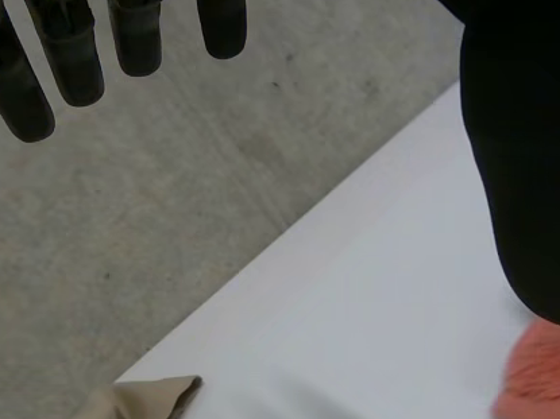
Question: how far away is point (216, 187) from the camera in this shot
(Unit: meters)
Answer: 0.646 m

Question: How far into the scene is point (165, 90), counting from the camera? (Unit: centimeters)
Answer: 62.2 cm

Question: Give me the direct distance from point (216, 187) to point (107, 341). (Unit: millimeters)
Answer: 224 mm

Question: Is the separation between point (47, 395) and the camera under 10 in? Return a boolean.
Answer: false

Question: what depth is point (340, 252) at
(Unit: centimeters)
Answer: 50.0 cm

